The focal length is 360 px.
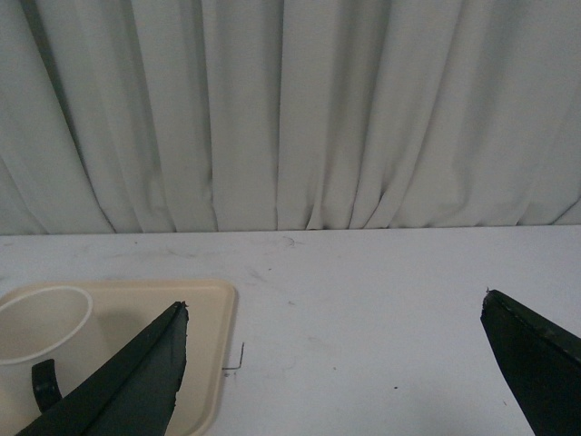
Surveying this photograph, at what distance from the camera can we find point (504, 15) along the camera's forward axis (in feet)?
1.44

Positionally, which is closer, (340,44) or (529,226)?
(340,44)

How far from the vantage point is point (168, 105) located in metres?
0.48

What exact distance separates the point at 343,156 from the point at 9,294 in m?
0.49

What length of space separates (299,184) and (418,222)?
22.5 cm

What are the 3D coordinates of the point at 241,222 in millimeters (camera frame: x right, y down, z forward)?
(-84, 1, 609)

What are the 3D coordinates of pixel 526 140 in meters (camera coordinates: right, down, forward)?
(0.341, -0.119, 0.519)

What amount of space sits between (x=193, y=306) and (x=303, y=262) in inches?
6.86

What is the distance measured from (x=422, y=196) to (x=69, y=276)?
1.807 ft

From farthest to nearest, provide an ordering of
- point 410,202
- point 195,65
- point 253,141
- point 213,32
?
1. point 410,202
2. point 253,141
3. point 195,65
4. point 213,32

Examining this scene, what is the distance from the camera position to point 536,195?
1.923 feet

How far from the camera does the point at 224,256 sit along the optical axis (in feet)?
1.85

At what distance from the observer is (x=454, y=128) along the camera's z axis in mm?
512

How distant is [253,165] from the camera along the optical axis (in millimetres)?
539

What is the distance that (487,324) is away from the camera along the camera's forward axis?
96 millimetres

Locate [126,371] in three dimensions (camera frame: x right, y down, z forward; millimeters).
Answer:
(-33, 30, 71)

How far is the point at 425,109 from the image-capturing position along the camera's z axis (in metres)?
0.48

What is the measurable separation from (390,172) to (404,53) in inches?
6.66

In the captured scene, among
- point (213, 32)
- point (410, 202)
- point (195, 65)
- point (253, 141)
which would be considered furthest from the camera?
point (410, 202)

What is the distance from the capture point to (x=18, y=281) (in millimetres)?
515

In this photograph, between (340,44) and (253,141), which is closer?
(340,44)

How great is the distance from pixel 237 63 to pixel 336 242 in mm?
308

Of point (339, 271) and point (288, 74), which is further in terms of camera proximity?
point (339, 271)
